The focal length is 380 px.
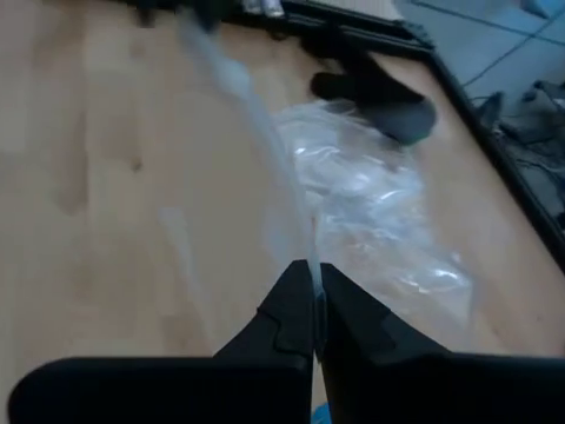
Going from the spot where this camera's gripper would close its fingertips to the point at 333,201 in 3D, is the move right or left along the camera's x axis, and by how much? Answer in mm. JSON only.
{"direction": "right", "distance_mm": 43}

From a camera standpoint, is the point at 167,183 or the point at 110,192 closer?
the point at 110,192

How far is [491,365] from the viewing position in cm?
3.6

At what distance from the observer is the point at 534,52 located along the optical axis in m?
3.33

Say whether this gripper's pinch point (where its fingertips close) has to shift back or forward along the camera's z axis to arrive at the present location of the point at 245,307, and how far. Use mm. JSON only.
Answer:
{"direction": "forward", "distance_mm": 180}

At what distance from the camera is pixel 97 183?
0.979ft

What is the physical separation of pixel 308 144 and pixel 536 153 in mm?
2347

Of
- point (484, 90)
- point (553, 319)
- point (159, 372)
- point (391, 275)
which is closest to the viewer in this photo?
point (159, 372)

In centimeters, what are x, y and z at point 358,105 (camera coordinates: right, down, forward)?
(9.4, -13.2, 47.9)

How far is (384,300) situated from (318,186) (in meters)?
0.13

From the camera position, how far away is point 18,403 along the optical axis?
0.121 ft

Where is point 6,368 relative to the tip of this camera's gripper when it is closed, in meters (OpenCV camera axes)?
(-0.166, 0.071, 0.104)

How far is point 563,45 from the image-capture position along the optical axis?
3.71 metres

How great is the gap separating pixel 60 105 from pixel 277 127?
0.680ft

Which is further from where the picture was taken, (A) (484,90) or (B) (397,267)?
(A) (484,90)

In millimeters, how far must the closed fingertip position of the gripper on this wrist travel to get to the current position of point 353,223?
278

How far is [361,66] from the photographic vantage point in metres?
0.48

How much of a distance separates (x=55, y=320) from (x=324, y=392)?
7.42 inches

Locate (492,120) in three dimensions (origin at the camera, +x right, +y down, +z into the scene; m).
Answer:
(0.308, -0.134, 0.568)

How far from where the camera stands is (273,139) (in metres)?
0.40

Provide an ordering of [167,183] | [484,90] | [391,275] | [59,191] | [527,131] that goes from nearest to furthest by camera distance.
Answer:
1. [59,191]
2. [167,183]
3. [391,275]
4. [527,131]
5. [484,90]

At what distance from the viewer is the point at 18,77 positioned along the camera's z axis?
0.33m

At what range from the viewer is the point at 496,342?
1.206 ft

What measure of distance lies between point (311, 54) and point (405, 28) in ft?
0.74

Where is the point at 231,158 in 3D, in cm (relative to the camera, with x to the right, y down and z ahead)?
(-4.9, -5.1, 36.7)

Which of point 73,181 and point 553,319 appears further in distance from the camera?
point 553,319

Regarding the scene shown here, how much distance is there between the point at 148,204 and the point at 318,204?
0.16 metres
